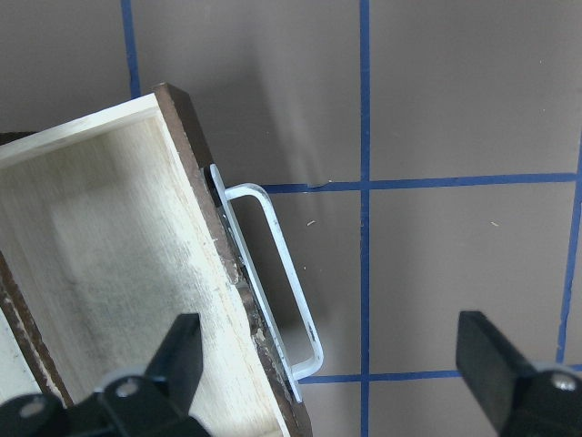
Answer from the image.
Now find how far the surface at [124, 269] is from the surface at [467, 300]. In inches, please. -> 14.8 in
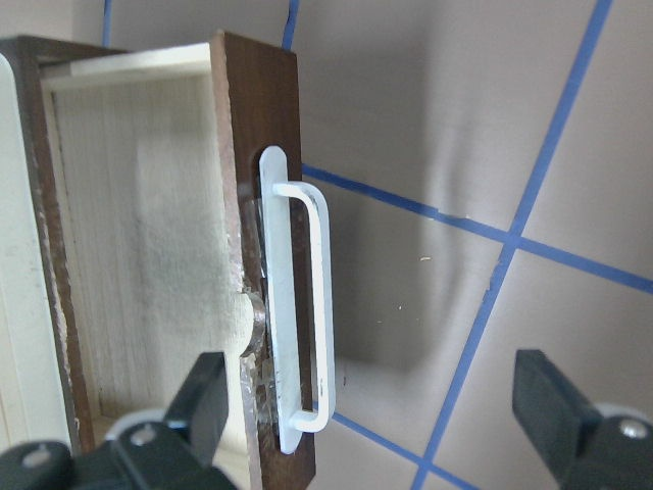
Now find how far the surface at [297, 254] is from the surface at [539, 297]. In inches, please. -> 8.0 in
